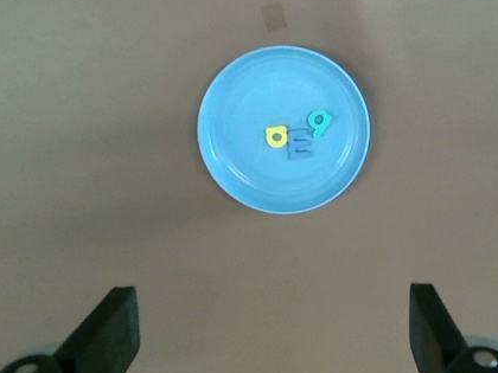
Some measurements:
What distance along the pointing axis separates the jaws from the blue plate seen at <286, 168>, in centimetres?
39.2 centimetres ahead.
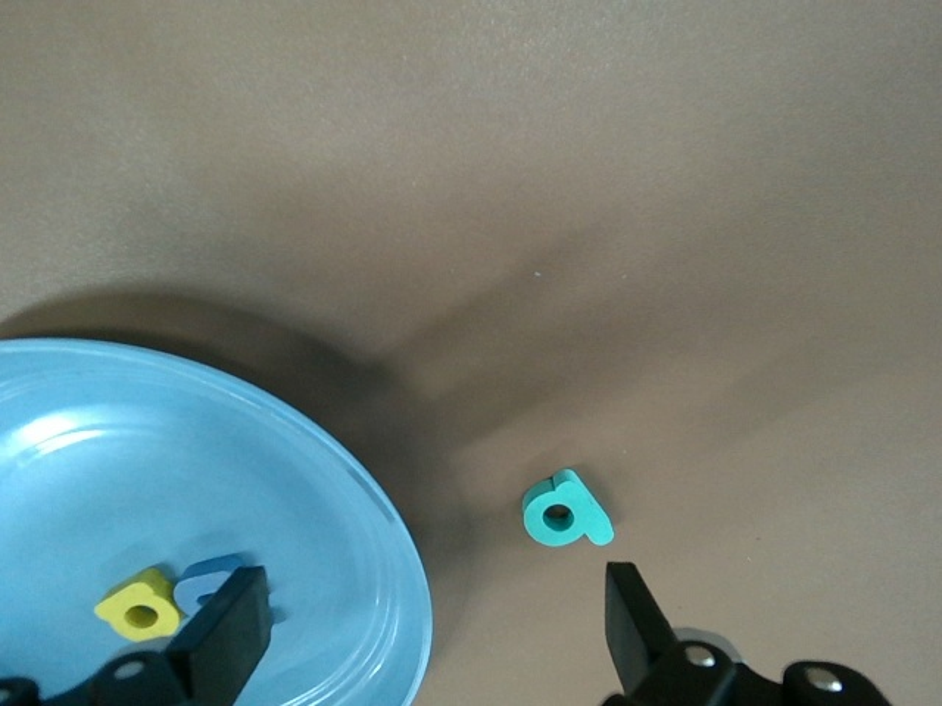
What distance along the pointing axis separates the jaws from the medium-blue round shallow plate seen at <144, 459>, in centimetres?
2.2 centimetres ahead.
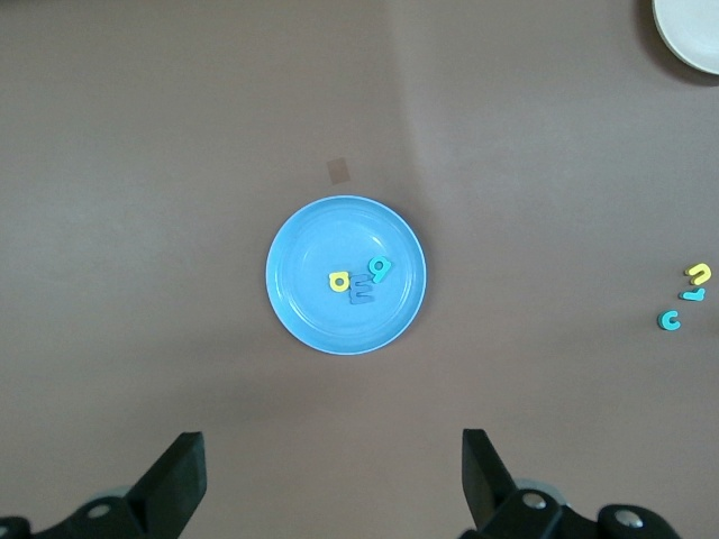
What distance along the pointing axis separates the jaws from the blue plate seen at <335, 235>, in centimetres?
39.7 centimetres ahead.
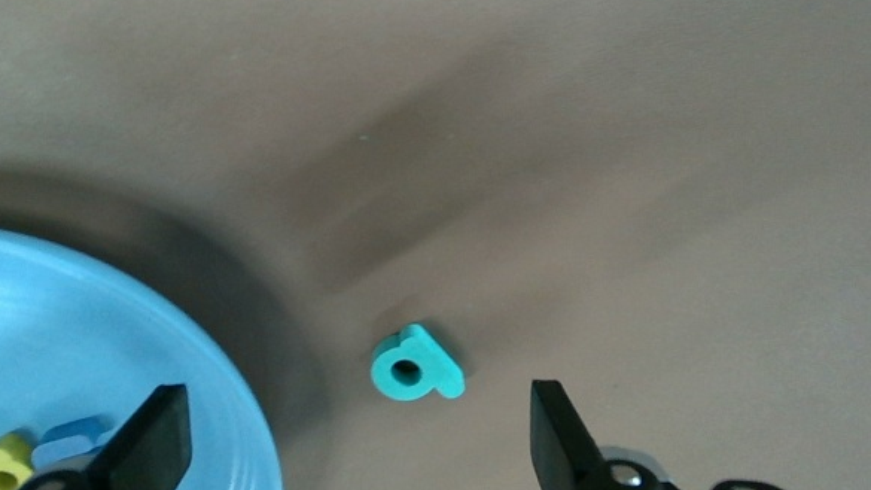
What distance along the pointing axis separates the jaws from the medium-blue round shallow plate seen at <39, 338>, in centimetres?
2.8 centimetres ahead.
